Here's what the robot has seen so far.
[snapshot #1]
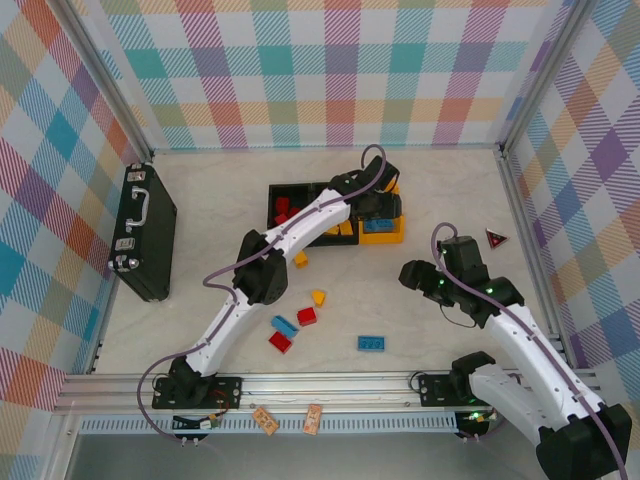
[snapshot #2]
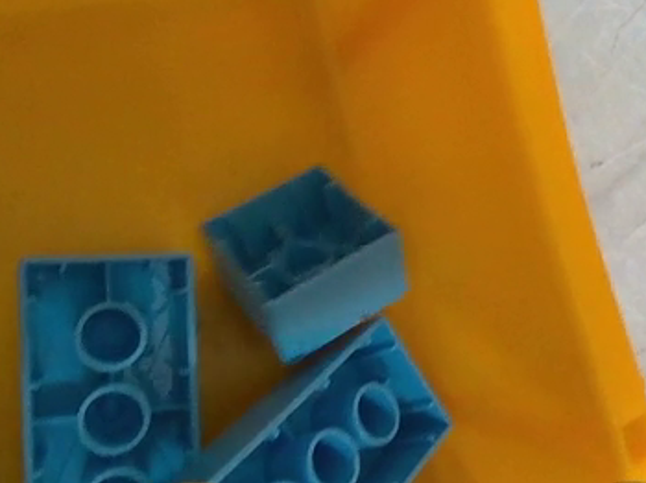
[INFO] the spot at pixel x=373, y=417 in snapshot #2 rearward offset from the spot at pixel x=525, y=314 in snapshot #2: 31mm
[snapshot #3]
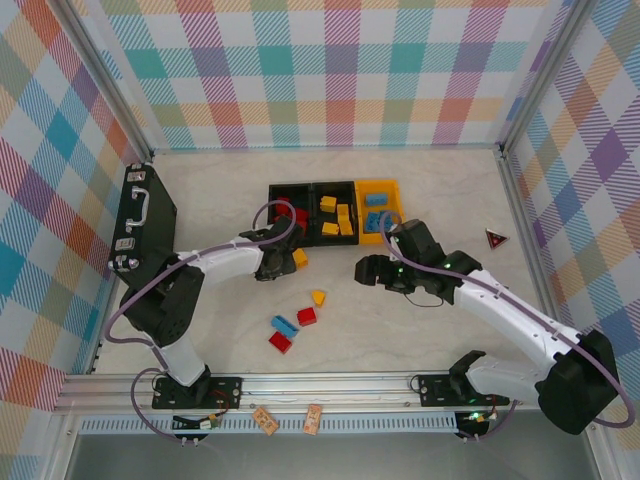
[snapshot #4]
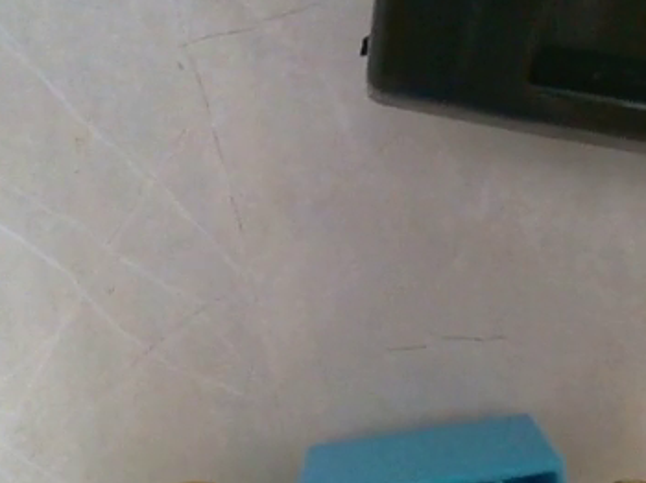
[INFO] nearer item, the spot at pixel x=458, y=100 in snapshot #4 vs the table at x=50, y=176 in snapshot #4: the spot at pixel x=458, y=100 in snapshot #4
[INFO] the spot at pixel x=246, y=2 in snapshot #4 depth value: 103mm
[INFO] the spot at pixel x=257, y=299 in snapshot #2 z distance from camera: 152mm
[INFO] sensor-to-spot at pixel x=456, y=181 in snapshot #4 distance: 102mm
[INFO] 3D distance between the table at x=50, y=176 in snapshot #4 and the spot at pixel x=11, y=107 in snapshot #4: 11mm
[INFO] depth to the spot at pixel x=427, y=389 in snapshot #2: 161mm
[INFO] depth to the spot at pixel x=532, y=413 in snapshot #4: 103mm
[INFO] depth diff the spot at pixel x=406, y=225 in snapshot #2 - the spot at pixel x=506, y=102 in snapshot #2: 46mm
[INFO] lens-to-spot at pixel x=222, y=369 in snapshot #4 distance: 106mm
